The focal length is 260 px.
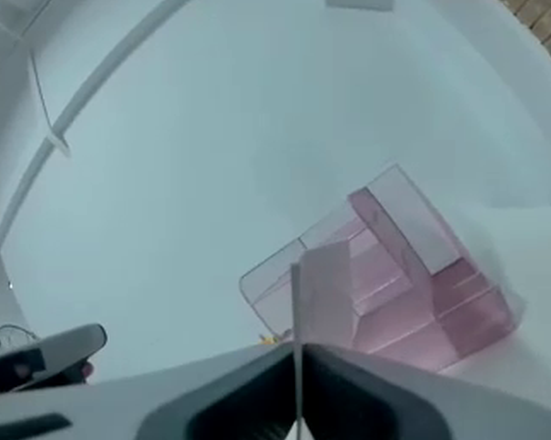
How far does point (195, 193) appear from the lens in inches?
34.34

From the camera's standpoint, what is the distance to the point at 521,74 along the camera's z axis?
441 millimetres

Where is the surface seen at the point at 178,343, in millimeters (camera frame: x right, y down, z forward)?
(-384, 473, 930)

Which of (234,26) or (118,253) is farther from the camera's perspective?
(118,253)

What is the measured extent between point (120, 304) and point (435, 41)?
1.487 m

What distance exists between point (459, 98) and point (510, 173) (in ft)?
0.917

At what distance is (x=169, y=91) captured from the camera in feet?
2.932

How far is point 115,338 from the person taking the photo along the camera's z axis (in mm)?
1025

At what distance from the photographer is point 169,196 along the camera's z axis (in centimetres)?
90.1

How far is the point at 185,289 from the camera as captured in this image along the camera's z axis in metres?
0.902

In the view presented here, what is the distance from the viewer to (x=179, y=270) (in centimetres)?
90.4

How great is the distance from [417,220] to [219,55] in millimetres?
852

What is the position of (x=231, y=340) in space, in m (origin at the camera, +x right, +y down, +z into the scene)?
(-0.163, 0.421, 0.864)

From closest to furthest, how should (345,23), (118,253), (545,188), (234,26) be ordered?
(545,188), (345,23), (234,26), (118,253)

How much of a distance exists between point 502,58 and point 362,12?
474 mm

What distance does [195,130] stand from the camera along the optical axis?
866 millimetres

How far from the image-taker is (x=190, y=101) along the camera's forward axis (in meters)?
0.870

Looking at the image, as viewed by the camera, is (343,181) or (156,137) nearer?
(343,181)

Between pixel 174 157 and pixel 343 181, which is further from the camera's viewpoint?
pixel 174 157

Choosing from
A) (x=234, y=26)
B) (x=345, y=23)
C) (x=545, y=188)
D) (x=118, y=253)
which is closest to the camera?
(x=545, y=188)

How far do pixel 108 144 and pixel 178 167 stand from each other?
38.9cm

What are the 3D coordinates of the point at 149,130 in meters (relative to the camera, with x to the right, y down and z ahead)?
(-0.481, -0.335, 0.919)

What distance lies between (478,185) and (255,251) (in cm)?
72.0
